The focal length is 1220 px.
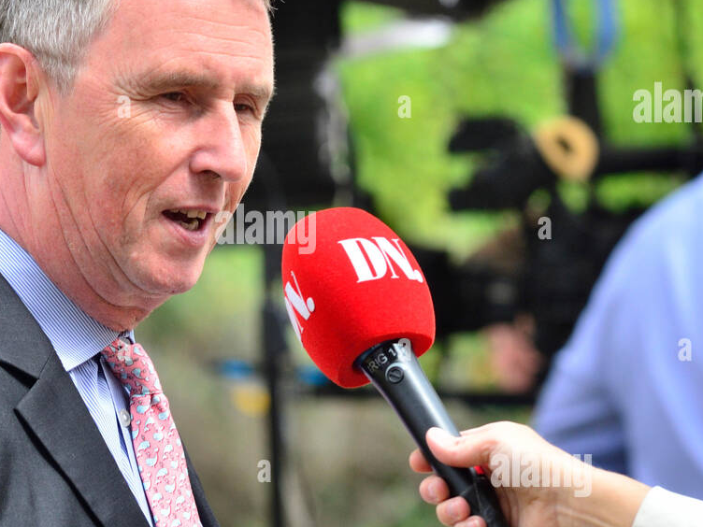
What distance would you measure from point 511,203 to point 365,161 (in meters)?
2.64

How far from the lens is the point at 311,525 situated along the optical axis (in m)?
3.65

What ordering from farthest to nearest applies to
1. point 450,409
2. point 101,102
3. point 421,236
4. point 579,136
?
point 421,236 > point 450,409 > point 579,136 > point 101,102

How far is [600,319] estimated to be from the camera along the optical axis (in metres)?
3.10

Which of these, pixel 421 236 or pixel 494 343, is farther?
pixel 421 236

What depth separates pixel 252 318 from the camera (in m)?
5.92

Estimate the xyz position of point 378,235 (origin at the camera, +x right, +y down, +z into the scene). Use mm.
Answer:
(31, -33, 1436)

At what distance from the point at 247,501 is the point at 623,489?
484 centimetres

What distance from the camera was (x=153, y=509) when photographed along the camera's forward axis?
1228mm

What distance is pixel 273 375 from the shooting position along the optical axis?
3.47 metres

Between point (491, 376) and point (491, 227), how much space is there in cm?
66

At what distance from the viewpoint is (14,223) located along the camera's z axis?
128cm

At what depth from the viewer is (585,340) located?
316 centimetres

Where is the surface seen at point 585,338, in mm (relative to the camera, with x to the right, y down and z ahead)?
(597, 193, 3166)

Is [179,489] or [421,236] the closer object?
[179,489]

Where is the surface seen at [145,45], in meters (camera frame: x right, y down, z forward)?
(-0.21, -0.22, 1.22)

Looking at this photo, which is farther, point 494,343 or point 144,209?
point 494,343

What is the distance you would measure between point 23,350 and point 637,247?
2.11m

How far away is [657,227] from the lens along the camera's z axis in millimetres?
2984

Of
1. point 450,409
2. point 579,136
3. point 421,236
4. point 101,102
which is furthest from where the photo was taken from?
point 421,236

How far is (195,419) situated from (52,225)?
4767 millimetres

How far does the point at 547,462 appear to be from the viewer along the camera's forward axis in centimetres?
128

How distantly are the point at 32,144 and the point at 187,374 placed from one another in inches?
188
